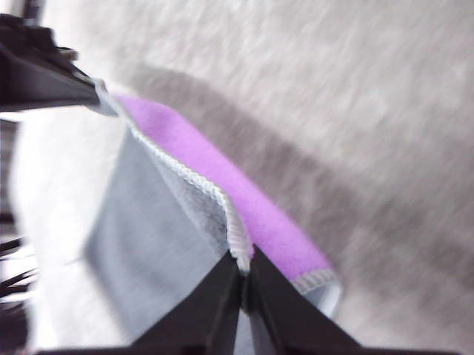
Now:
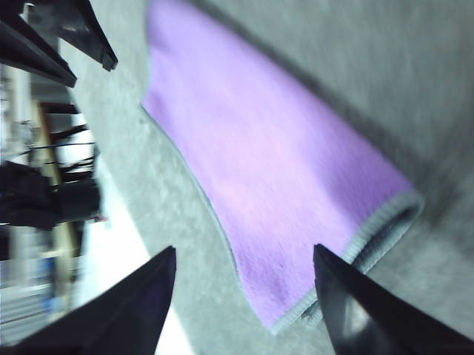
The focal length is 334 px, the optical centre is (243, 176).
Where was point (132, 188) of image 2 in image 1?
[58, 327]
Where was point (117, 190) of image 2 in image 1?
[44, 325]
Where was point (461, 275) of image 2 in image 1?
out of view
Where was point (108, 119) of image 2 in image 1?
[46, 248]
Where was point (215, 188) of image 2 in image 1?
hidden
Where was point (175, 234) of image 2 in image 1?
out of view
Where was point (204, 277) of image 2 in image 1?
out of view
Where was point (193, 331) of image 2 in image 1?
out of view
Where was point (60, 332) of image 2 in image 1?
on the gripper
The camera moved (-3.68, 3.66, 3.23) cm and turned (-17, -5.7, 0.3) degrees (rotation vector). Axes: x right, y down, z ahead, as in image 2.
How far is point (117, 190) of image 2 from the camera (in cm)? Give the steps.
Same point in image 1: (44, 325)
Lens distortion: small
Corrected for the turn = (44, 325) rotated by (17, 5.7, -0.3) degrees = (100, 214)
Disparity in y = 214 − 190 = 24 px
Pixels from centre = 214 − 176 = 38 px
Depth = (focal length × move down − pixels from centre × move ahead) / disparity = (334 × 3.66 − 38 × 3.23) / 24 = (1222.44 − 122.74) / 24 = 1099.7 / 24 = 45.8 cm
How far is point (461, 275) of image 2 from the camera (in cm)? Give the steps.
Same point in image 1: out of view, so can't triangulate
Depth ≈ 12.4 cm
